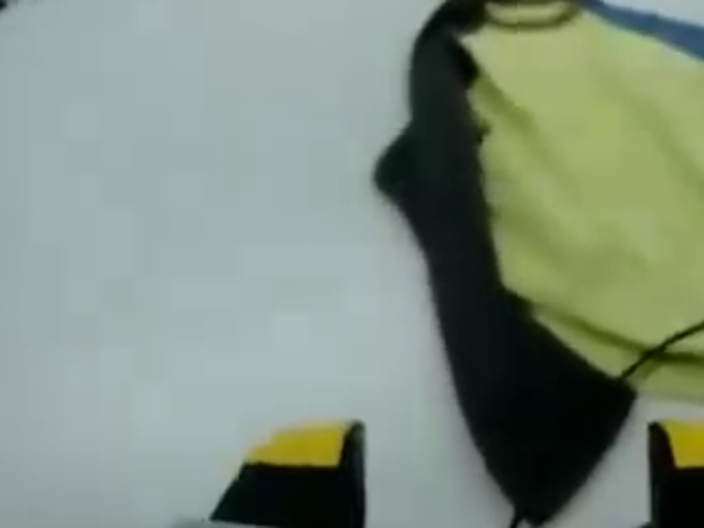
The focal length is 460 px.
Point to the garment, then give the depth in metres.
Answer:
[624,190], 0.266 metres

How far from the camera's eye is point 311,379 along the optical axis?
0.804 feet

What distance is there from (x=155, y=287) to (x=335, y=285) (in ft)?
0.41

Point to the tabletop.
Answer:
(70, 222)

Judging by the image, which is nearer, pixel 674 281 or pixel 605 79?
pixel 674 281

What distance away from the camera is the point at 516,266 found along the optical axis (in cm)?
24.9

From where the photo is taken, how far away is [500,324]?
22.7 centimetres

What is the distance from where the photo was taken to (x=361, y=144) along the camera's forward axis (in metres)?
0.33

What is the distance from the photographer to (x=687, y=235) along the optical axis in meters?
0.24

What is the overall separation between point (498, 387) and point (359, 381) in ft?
0.24

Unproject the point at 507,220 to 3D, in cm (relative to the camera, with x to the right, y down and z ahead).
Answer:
(9.2, -2.6, 26.3)

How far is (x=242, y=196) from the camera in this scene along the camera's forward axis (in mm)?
320

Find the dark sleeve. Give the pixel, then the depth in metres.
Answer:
(526,450), 0.191 metres

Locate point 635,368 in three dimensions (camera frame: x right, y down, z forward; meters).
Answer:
(0.145, 0.059, 0.205)

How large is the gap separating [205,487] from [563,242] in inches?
9.74

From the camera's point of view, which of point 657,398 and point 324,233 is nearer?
point 657,398

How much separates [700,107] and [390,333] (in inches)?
12.89

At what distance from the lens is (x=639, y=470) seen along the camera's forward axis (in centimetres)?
18.6

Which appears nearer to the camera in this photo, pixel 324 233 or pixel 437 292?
pixel 437 292

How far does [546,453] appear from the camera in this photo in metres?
0.19
